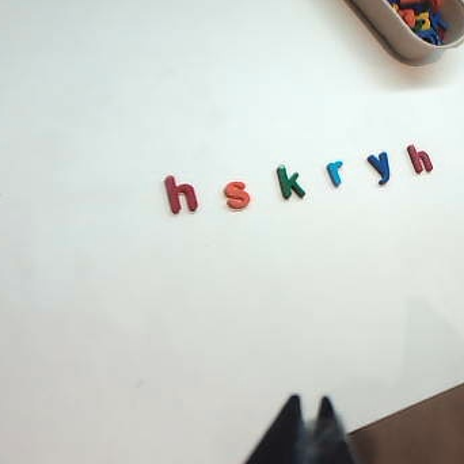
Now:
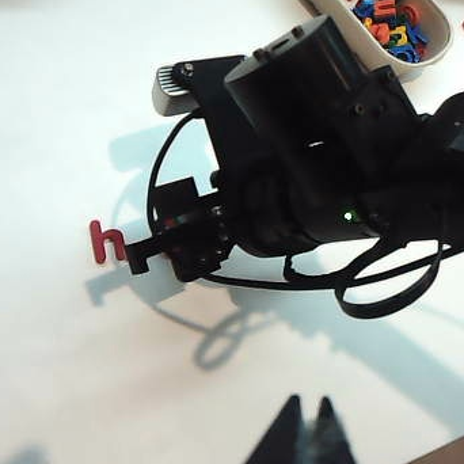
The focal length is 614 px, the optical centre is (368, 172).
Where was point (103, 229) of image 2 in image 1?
[177, 184]
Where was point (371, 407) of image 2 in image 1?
[407, 345]
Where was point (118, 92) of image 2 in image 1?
[182, 65]
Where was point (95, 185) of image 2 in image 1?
[168, 146]
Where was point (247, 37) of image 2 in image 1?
[289, 19]
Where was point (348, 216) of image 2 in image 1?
moved
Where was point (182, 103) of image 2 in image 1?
moved
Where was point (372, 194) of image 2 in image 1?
moved
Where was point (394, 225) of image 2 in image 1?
moved
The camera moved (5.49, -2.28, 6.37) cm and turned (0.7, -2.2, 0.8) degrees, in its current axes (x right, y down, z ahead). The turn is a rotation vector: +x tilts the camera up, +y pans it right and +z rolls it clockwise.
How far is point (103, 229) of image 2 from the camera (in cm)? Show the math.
Match in image 1: (177, 184)
Lens distortion: small
Without the rotation = (177, 184) rotated by (-0.7, 2.2, -0.8) degrees = (203, 194)
Parallax in x = 203 - 103 = 100 px
Pixels from centre = 203 - 368 = -165 px
Depth = (focal length * move right - pixels from centre * move ahead) / parallax = (614 * 5.49 - (-165) * 6.37) / 100 = (3370.86 - (-1051.05)) / 100 = 4421.91 / 100 = 44.2 cm
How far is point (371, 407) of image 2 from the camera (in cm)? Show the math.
Match in image 1: (407, 345)
Lens distortion: small
Without the rotation = (407, 345) rotated by (-0.7, 2.2, -0.8) degrees = (433, 353)
Parallax in x = 433 - 371 = 62 px
Pixels from centre = 433 - 368 = 65 px
Depth = (focal length * move right - pixels from centre * move ahead) / parallax = (614 * 5.49 - 65 * 6.37) / 62 = (3370.86 - 414.05) / 62 = 2956.81 / 62 = 47.7 cm
